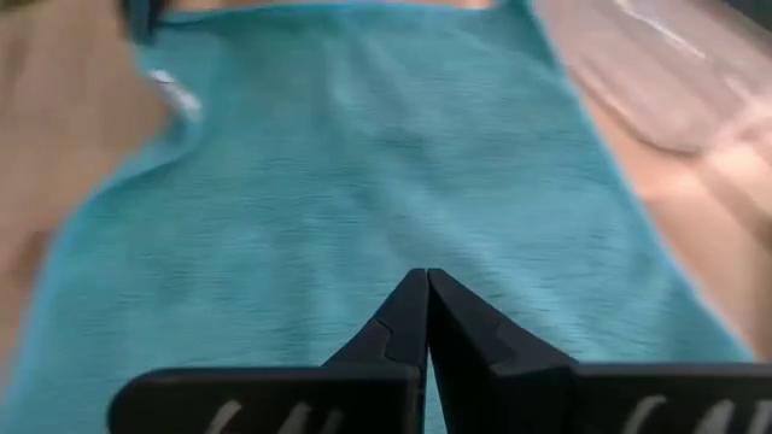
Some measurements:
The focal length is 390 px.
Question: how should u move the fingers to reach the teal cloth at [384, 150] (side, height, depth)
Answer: left by 0.6in / up by 0.5in / forward by 4.9in

